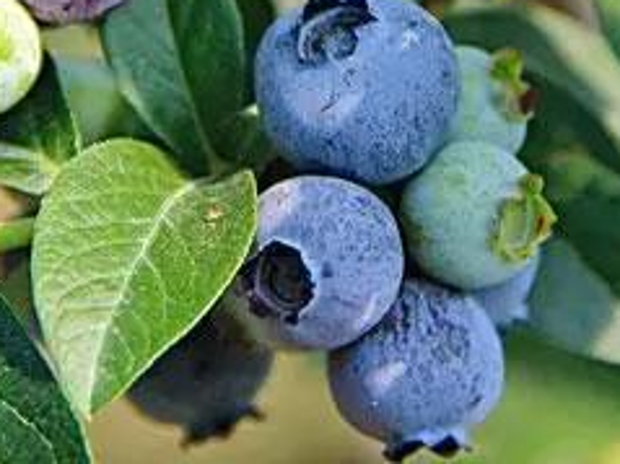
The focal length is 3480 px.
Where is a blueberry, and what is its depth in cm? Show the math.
Location: (356, 86)
Endpoints: (255, 68), (457, 102)
Apparent size = sqrt((457 - 255)^2 + (102 - 68)^2) = 205 px
Actual size: about 1.6 cm
Distance from the camera = focal length * actual size / apparent size = 3480 * 1.6 / 205 = 27.2 cm
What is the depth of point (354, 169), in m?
0.270
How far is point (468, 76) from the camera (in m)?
0.283
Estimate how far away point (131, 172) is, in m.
0.268
